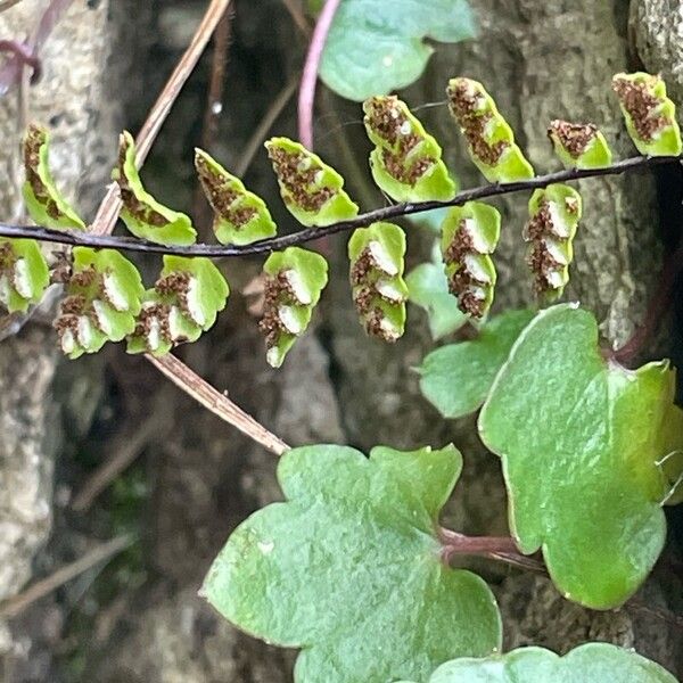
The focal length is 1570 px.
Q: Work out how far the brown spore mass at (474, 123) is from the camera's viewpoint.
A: Roughly 11 centimetres.
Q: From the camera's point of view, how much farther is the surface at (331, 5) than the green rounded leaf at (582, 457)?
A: Roughly 2 centimetres.
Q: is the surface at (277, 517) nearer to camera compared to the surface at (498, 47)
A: Yes.
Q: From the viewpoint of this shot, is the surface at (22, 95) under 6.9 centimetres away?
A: No.
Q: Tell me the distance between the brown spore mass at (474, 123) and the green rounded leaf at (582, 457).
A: Roughly 3 centimetres.
